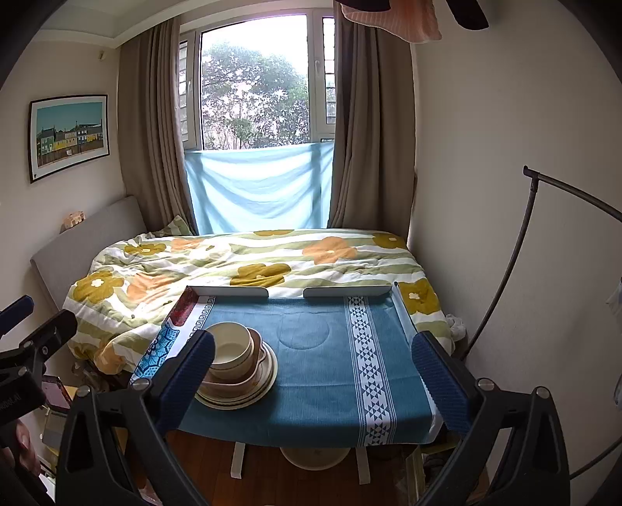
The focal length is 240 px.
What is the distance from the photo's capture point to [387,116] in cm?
126.8

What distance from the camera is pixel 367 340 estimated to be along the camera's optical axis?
546 millimetres

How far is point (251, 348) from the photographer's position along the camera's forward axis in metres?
0.413

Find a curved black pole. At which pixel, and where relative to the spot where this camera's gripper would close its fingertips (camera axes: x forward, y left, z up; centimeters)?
[517, 249], offset (28.7, -49.5, 7.6)

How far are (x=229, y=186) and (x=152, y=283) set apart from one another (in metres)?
0.963

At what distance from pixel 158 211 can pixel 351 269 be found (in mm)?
1624

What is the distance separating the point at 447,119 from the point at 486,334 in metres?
1.014

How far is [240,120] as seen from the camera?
1495mm

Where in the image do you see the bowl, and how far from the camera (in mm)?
[229,346], 460 mm

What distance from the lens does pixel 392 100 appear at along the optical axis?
1212 mm

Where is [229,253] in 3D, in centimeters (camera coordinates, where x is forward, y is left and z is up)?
(132.8, 47.9, 7.0)

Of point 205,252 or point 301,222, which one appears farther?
point 301,222

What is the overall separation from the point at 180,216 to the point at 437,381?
202.5 centimetres

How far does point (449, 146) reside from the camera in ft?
3.048

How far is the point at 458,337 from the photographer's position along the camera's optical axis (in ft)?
2.823

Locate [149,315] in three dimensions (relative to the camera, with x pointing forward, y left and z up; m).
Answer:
(0.862, 0.717, -0.219)

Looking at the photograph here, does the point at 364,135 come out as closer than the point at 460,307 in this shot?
No

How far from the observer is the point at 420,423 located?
345 mm

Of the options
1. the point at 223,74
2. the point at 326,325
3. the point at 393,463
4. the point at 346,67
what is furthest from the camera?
the point at 223,74
